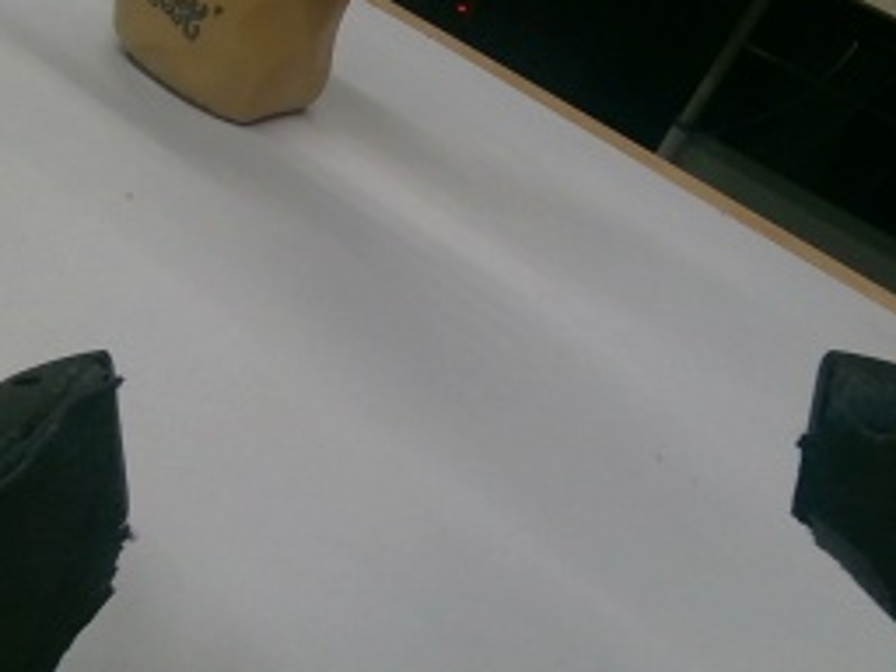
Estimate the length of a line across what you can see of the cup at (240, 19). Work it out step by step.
Actual span: about 8.5 cm
Endpoints: (117, 19), (341, 19)
Span in pixels = 341 - 117 = 224 px
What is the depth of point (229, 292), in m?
0.211
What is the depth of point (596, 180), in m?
0.378
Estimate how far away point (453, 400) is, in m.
0.208
